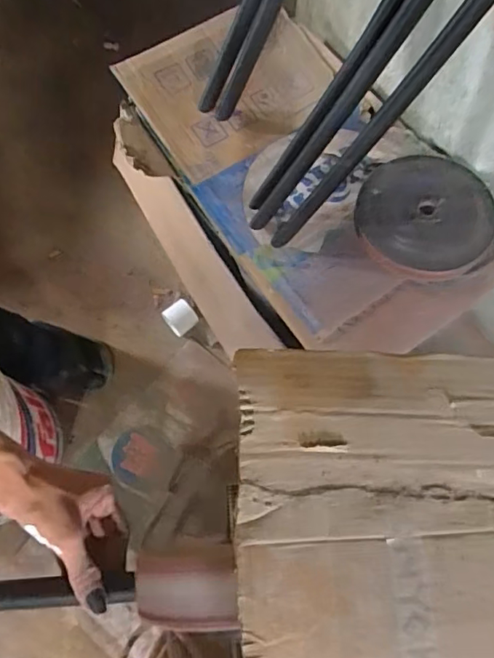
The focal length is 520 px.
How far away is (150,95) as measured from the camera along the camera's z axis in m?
0.834

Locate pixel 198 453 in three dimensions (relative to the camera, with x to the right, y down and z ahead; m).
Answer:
(-0.101, 0.242, 1.084)

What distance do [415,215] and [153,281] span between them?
615 millimetres

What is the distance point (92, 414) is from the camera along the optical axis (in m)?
1.098

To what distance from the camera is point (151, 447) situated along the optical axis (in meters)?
1.092

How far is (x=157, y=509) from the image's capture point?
1.045 m

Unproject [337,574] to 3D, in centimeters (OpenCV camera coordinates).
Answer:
(5.1, 14.1, 32.8)

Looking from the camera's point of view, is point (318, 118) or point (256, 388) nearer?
point (256, 388)

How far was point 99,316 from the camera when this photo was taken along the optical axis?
117.1 centimetres

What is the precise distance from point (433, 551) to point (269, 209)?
576mm

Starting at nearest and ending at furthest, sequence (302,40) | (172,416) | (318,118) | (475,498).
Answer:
(475,498), (318,118), (302,40), (172,416)

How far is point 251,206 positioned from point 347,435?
0.542 metres

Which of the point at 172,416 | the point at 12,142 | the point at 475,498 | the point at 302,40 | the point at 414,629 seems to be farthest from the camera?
the point at 12,142

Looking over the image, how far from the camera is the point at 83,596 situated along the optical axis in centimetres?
41.4

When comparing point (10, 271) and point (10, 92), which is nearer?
point (10, 271)

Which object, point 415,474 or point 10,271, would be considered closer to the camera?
point 415,474

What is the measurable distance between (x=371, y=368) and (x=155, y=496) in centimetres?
78.6

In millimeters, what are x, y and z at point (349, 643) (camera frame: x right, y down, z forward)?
(56, 174, 320)

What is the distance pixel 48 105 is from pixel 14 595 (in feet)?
4.092

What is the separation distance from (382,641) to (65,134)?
1.312 metres

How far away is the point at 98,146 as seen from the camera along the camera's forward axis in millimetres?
1256

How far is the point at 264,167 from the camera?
84.6 centimetres

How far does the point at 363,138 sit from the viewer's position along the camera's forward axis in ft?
2.136
